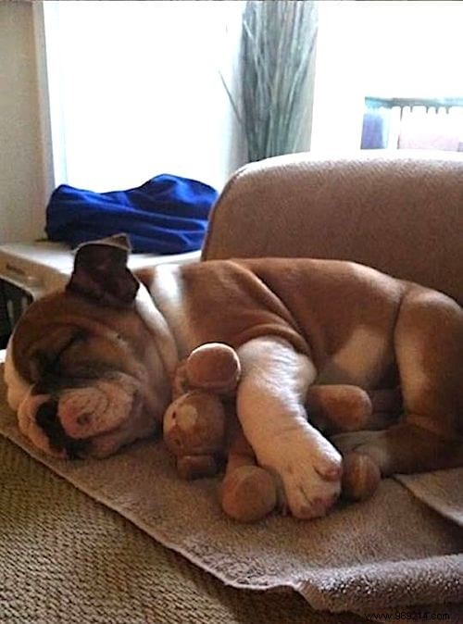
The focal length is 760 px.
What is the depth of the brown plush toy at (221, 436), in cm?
90.0
